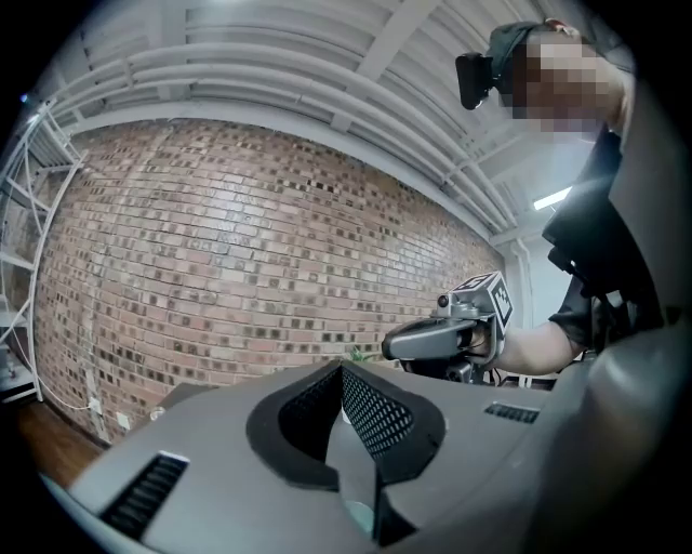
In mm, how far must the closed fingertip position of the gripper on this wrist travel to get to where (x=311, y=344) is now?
746

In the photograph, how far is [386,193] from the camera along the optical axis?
120.0 centimetres

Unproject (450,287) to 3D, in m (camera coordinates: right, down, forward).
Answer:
(0.982, 0.097, 1.345)

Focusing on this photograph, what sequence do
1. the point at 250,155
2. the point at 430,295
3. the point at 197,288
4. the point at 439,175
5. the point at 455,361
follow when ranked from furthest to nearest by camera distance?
the point at 439,175, the point at 430,295, the point at 250,155, the point at 197,288, the point at 455,361

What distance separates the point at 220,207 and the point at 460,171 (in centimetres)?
191.5

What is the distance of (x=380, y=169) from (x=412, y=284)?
0.993 m

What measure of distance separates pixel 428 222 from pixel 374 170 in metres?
0.674

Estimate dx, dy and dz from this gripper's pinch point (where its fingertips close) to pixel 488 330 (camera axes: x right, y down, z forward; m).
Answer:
(0.162, 0.010, 0.040)

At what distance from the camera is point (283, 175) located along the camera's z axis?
0.867 m

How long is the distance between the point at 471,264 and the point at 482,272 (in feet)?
1.136

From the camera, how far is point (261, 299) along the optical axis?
2.355ft

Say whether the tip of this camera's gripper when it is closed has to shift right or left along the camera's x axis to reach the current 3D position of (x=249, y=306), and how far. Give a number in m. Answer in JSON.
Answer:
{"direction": "left", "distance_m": 0.443}

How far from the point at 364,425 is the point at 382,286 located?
3.208 feet

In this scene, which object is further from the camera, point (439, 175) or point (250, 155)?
point (439, 175)

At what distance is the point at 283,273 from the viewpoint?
0.783m

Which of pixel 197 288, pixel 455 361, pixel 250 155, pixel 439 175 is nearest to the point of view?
pixel 455 361

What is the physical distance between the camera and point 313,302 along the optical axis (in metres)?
0.819

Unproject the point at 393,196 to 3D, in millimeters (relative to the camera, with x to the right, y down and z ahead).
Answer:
(405, -657, 1225)

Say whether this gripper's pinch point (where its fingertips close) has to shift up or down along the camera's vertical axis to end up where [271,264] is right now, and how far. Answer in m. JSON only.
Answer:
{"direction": "up", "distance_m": 0.113}

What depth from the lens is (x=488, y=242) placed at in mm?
2060

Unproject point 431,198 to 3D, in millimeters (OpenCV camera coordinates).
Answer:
(913, -808, 1472)

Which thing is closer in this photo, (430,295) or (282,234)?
(282,234)

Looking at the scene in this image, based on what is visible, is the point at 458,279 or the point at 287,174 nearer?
the point at 287,174

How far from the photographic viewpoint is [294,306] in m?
0.777

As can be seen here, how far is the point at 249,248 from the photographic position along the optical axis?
73.0 centimetres

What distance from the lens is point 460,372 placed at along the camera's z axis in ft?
0.486

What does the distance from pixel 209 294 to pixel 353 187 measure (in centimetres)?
107.8
